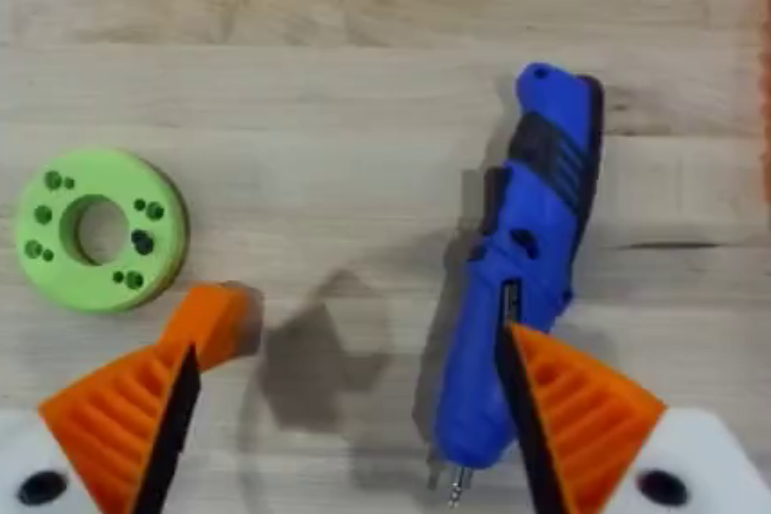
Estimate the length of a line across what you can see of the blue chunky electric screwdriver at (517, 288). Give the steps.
Real size ≈ 5.3 cm
Endpoints: (464, 277), (568, 300)
Size in the image = √((568 - 464)² + (300 - 277)²) = 107 px
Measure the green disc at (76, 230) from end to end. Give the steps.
Real size ≈ 9.2 cm
Endpoints: (15, 230), (186, 230)
Size in the image = 186 - 15 = 171 px
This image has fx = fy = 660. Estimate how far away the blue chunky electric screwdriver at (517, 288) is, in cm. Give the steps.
Depth = focal length · real size / size in the image = 660 · 5.3 / 107 = 32.7 cm
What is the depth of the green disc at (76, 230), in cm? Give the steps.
Depth = focal length · real size / size in the image = 660 · 9.2 / 171 = 35.5 cm
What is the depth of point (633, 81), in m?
0.355
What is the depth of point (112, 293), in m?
0.350
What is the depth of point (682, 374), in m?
0.357
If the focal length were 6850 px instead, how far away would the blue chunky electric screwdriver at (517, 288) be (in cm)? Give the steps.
Depth = focal length · real size / size in the image = 6850 · 5.3 / 107 = 339.3 cm
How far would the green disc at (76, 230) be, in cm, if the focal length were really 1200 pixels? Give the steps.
Depth = focal length · real size / size in the image = 1200 · 9.2 / 171 = 64.6 cm
